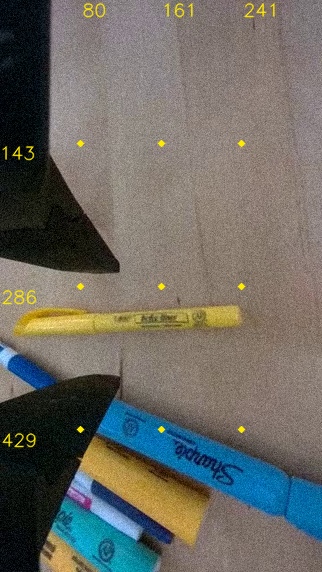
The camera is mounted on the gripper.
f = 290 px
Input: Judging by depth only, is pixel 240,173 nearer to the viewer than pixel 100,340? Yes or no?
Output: yes
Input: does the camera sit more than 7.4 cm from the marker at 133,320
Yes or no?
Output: yes
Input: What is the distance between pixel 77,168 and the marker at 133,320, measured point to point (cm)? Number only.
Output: 10.1
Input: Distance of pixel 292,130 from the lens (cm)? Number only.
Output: 12.3
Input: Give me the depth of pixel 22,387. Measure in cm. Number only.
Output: 19.1
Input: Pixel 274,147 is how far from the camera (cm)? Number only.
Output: 12.6
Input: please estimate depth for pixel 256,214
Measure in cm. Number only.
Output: 12.9
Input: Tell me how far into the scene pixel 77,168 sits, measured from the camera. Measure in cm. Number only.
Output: 17.5
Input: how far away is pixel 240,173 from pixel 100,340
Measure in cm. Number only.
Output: 11.2
